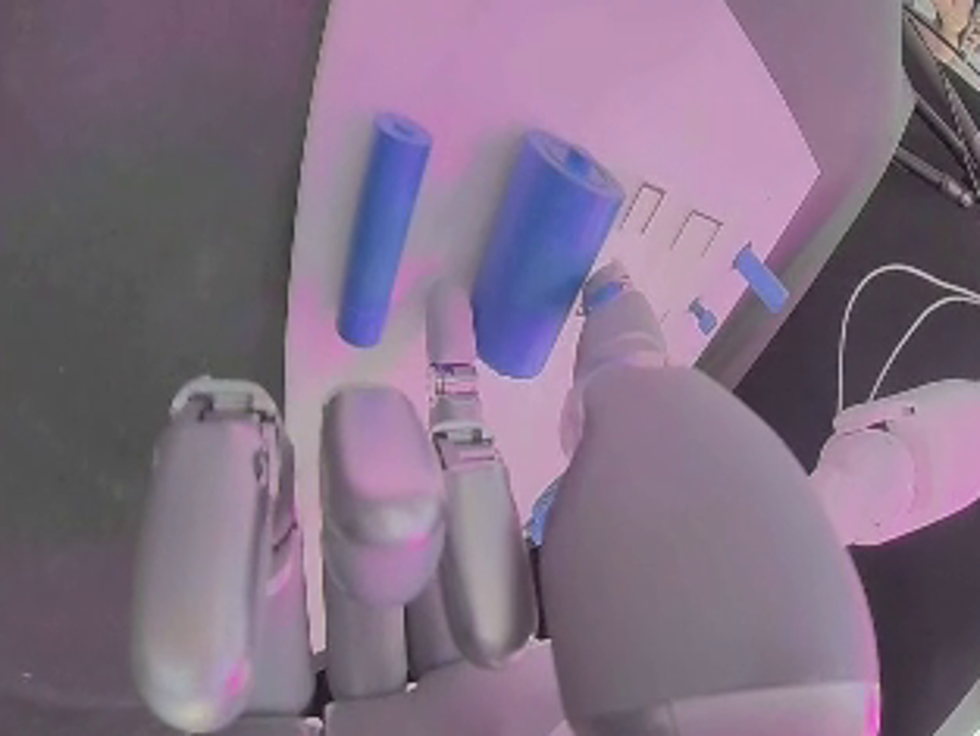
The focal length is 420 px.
Q: Is the thick blue cylinder located at (555, 220) small enough across to fit a 1.3 centimetres opening? (yes/no)
A: No
